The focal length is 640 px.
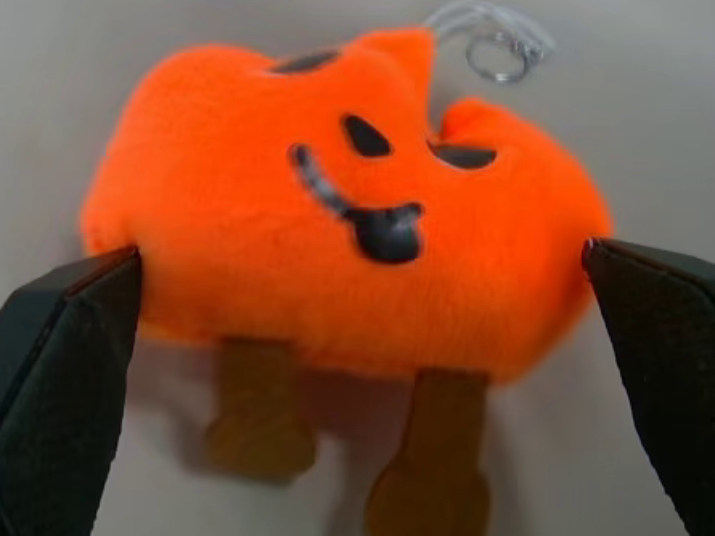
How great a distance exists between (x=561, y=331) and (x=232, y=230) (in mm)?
56

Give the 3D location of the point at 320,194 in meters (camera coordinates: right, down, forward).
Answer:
(-0.006, -0.011, 0.095)

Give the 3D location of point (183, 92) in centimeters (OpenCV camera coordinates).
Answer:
(-2.9, -2.9, 10.2)

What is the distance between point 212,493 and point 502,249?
0.207 ft

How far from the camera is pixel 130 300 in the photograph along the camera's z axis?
9.5 centimetres

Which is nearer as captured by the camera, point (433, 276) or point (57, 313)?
point (57, 313)

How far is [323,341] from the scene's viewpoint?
3.87 inches

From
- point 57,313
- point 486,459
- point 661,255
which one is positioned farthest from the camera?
point 486,459

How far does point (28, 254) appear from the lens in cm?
12.2

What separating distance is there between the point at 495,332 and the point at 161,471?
0.198ft

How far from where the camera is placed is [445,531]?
0.338 ft

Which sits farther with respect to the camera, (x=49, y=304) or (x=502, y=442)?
(x=502, y=442)

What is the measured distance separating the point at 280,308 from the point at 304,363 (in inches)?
0.45

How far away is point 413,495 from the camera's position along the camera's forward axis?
10.3 cm

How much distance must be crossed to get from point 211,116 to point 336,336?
4.0cm

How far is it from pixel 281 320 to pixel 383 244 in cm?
1.9

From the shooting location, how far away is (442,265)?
97mm

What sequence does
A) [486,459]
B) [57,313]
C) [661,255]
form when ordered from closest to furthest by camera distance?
[57,313] → [661,255] → [486,459]

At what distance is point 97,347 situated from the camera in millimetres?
80

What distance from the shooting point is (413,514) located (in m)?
0.103

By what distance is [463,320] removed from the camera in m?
0.099

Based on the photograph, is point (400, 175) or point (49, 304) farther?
point (400, 175)

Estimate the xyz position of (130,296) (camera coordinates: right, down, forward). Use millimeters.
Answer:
(-34, 4, 95)
